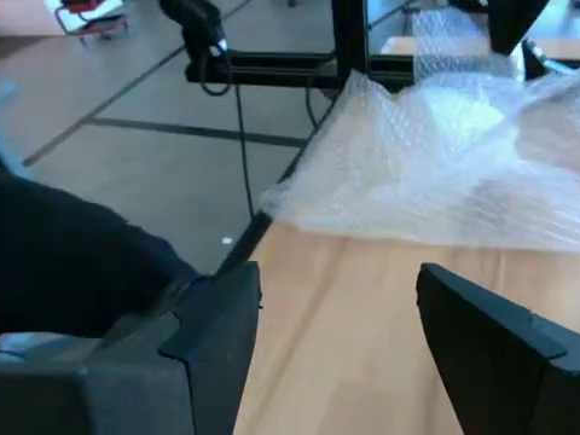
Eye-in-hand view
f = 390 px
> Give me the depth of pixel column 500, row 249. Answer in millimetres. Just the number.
275
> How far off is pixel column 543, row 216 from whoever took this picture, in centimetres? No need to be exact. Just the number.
27
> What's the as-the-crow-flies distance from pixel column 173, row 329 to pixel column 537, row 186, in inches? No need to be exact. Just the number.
12
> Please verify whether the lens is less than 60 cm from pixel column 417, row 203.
yes
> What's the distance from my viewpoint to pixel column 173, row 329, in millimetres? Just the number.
68
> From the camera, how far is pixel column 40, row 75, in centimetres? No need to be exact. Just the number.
268
